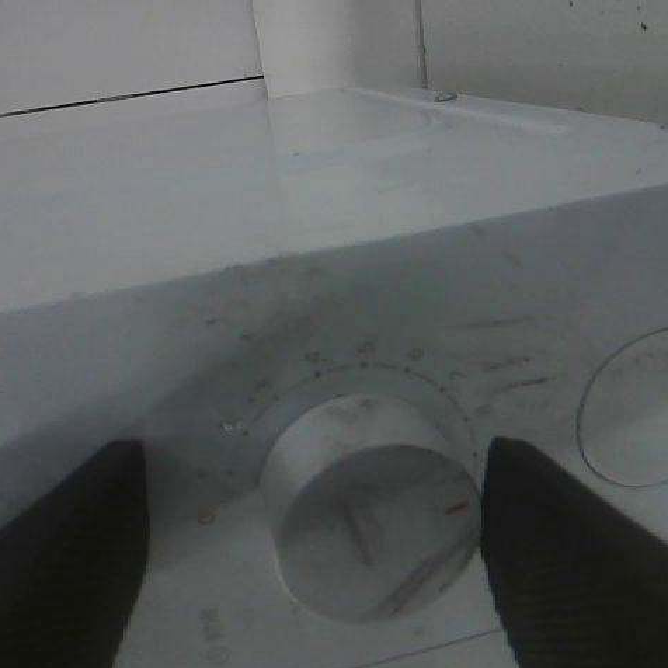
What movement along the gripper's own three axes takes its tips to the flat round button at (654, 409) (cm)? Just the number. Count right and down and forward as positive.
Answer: [6.9, -0.3, 2.2]
